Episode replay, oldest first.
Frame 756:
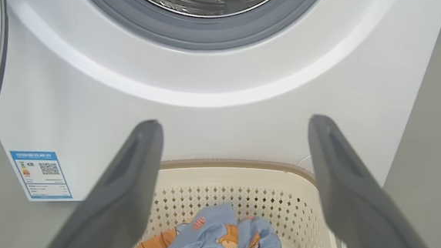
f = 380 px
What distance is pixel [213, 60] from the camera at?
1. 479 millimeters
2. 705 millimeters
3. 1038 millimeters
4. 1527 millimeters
1. 479 millimeters
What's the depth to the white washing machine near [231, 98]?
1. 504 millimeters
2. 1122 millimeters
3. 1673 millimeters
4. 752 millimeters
1. 504 millimeters
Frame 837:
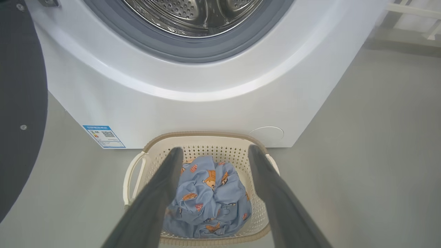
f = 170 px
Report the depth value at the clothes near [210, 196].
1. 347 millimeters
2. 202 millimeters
1. 347 millimeters
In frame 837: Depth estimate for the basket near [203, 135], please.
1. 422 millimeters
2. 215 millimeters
1. 422 millimeters
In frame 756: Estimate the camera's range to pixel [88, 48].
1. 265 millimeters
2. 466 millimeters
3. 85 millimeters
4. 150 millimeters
2. 466 millimeters
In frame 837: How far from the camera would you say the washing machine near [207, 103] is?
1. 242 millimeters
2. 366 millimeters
2. 366 millimeters
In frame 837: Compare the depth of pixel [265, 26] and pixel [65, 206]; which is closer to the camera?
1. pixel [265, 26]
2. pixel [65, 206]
1. pixel [265, 26]
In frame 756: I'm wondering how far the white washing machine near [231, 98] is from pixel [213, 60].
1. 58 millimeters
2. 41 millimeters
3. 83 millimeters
1. 58 millimeters
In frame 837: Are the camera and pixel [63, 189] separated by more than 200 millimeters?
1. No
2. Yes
2. Yes
